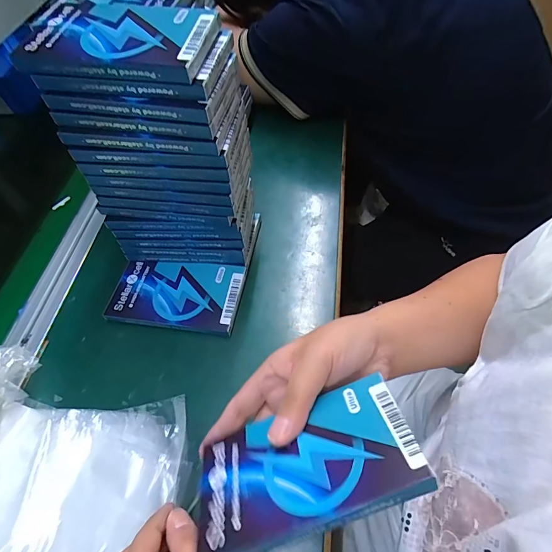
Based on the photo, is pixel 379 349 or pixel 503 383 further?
pixel 379 349

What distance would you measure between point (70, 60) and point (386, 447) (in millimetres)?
326

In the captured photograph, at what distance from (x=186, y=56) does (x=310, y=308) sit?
0.236 m

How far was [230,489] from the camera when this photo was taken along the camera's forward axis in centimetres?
21.4

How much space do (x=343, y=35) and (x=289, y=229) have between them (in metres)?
0.241

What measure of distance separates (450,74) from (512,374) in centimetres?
46.5

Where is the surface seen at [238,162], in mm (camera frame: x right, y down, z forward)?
(-33, -102, 325)

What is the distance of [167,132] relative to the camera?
0.279 meters

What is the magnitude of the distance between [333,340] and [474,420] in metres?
0.100

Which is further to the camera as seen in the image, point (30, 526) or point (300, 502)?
point (30, 526)

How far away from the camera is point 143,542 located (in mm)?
211

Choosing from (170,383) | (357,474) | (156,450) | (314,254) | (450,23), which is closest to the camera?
(357,474)

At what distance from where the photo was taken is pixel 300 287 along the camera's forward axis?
15.03 inches

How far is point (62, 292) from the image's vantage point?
406 millimetres

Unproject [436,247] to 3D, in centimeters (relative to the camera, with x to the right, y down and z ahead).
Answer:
(29.8, -5.3, 66.0)

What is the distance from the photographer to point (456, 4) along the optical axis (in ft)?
1.440

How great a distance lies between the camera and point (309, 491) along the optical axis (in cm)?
19.4

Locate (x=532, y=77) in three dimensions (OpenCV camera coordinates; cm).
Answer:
(35.6, -27.5, 49.2)

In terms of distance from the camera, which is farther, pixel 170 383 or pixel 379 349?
pixel 170 383

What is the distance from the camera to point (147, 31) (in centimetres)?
26.5

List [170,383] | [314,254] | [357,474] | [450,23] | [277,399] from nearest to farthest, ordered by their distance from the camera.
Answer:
[357,474]
[277,399]
[170,383]
[314,254]
[450,23]

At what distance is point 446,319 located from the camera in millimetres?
285

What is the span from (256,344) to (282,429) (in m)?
0.132
